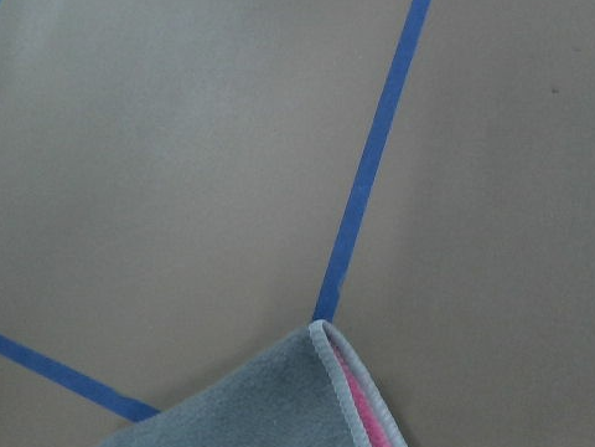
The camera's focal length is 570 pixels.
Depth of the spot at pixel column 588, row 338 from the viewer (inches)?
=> Looks like 8.1 inches.
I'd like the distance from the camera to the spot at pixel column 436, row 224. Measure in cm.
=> The camera is 24.7 centimeters from the spot at pixel column 436, row 224.
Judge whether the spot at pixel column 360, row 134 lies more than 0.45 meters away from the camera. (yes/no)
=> no
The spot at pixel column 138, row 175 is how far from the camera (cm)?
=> It's about 34.5 centimeters away.
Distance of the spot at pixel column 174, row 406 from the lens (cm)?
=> I'd say 27.2 centimeters.
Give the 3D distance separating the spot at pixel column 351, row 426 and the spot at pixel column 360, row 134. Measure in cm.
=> Somewhere around 13.7 centimeters.
